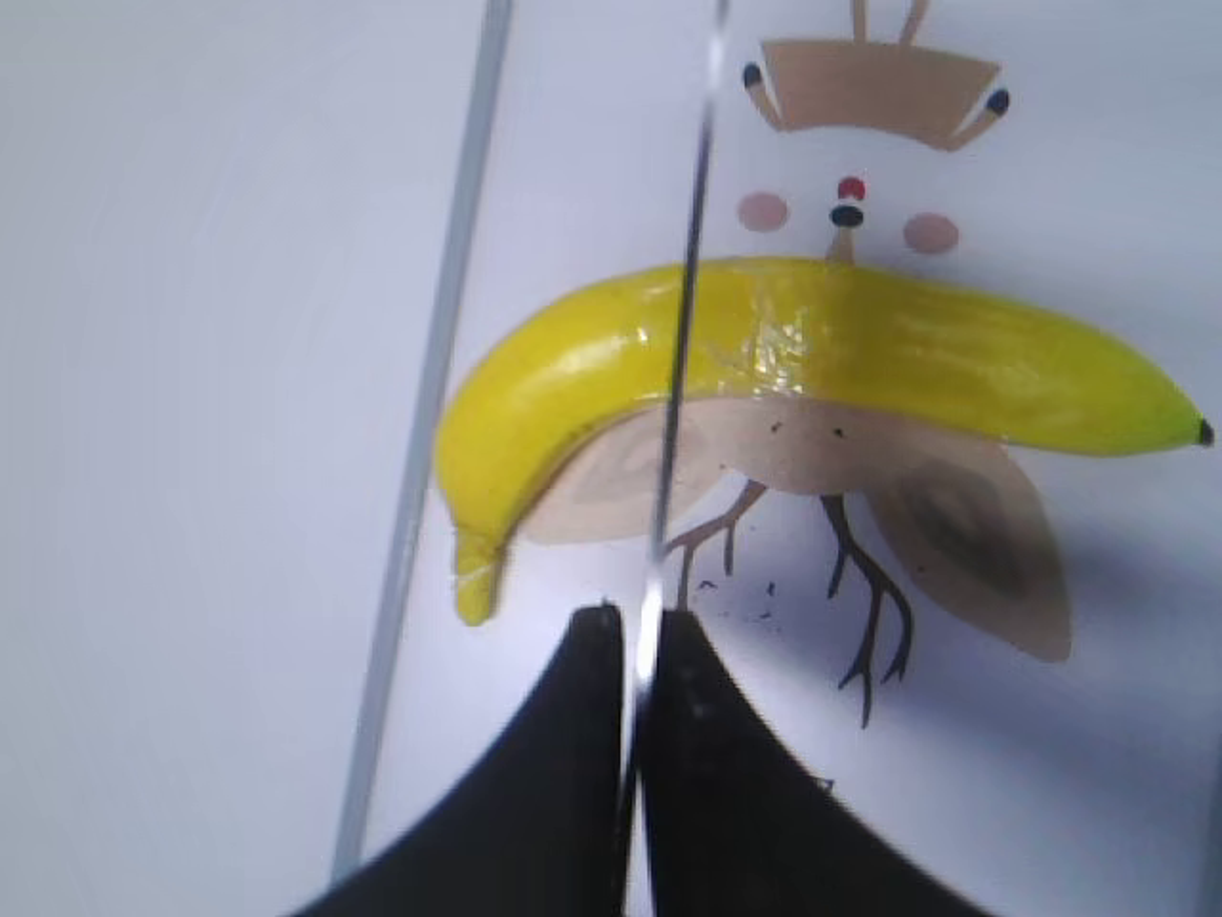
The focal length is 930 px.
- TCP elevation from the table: 13.1 centimetres.
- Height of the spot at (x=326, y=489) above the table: 0.0 centimetres.
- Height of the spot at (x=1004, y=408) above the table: 2.8 centimetres.
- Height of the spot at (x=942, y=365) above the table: 2.9 centimetres.
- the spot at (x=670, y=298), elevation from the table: 2.8 centimetres.
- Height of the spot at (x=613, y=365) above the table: 3.4 centimetres.
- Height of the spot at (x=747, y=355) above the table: 3.3 centimetres.
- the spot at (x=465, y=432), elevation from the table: 3.2 centimetres.
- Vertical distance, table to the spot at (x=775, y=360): 3.2 centimetres.
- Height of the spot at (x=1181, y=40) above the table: 0.0 centimetres.
